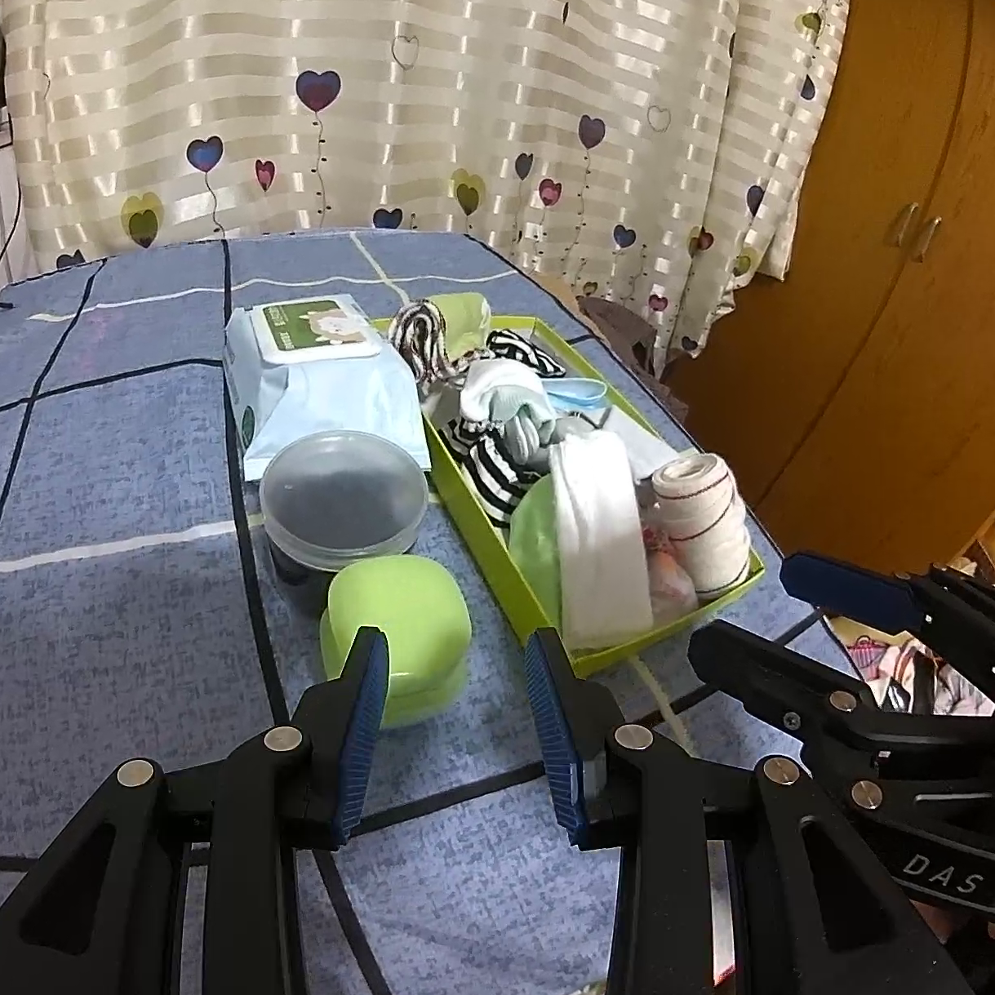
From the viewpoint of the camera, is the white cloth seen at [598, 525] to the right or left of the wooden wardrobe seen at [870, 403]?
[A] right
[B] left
[B]

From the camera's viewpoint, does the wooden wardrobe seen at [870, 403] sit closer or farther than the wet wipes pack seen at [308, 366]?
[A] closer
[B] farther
[B]

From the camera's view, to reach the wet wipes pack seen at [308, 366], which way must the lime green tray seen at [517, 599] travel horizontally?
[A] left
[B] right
[A]

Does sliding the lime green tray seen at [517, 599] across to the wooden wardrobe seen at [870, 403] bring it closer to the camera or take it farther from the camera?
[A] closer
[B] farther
[B]

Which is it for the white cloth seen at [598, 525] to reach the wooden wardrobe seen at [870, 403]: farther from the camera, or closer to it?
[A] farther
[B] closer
[A]

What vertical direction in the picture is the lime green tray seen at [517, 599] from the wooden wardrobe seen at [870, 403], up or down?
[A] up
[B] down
[B]

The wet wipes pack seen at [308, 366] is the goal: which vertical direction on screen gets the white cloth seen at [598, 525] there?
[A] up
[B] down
[A]

